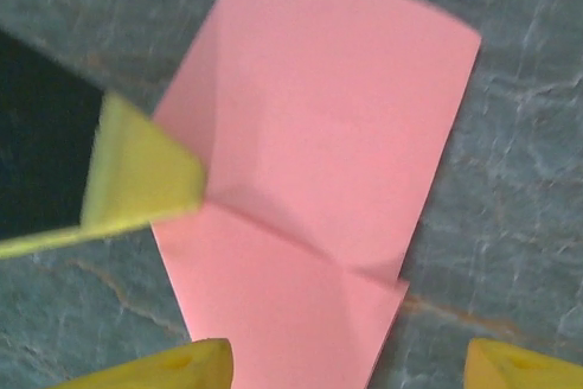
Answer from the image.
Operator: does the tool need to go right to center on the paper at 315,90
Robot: No
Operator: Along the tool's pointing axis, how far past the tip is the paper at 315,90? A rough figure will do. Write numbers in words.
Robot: Twelve centimetres
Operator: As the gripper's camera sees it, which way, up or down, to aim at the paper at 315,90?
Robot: Up
